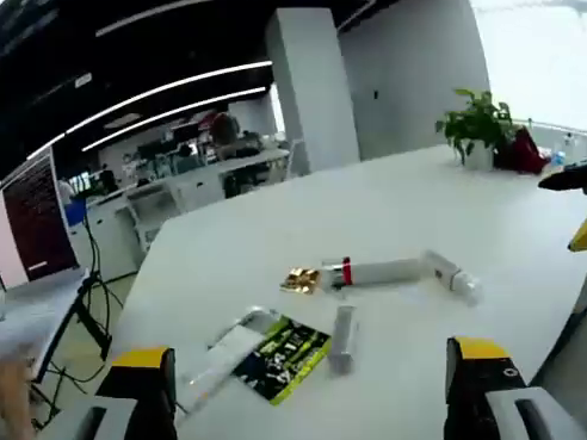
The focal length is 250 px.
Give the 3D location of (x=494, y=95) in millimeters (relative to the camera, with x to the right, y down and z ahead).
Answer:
(1918, -1237, 1645)

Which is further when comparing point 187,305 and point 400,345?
point 187,305

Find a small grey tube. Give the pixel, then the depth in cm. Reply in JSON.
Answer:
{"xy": [343, 339], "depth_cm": 26.9}

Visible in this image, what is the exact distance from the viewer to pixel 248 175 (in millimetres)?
3522

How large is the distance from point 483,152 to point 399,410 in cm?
103.9

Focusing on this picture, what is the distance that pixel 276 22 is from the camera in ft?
7.987

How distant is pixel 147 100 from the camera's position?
406.5 centimetres

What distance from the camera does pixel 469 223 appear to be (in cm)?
48.4

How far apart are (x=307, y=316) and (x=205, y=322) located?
0.176 metres

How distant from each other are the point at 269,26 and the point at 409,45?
1827 mm

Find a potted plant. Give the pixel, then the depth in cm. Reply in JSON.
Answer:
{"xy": [476, 126], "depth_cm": 75.6}

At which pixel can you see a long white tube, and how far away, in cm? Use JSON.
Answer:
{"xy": [220, 359], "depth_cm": 29.6}

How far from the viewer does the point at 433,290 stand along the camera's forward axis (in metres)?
0.335

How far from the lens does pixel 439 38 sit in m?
1.887

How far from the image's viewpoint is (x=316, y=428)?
0.190 metres

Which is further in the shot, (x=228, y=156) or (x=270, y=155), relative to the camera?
(x=228, y=156)

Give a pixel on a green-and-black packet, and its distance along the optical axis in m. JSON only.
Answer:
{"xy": [283, 359], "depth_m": 0.288}

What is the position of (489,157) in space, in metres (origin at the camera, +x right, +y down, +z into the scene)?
(0.826, -0.274, 0.812)

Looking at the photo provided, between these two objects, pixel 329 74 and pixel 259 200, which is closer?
pixel 259 200

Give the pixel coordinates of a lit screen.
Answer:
(29, 222)

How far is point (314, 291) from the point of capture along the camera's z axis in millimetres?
412

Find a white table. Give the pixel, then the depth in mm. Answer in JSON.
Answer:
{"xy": [315, 198], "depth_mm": 894}

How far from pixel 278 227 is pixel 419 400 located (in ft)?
1.894
